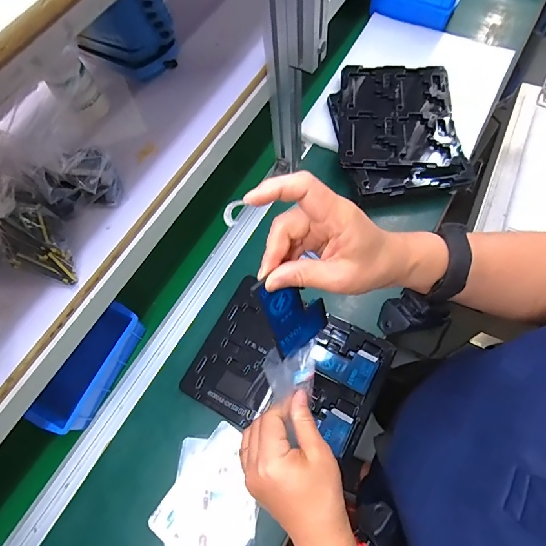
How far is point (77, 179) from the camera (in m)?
0.434
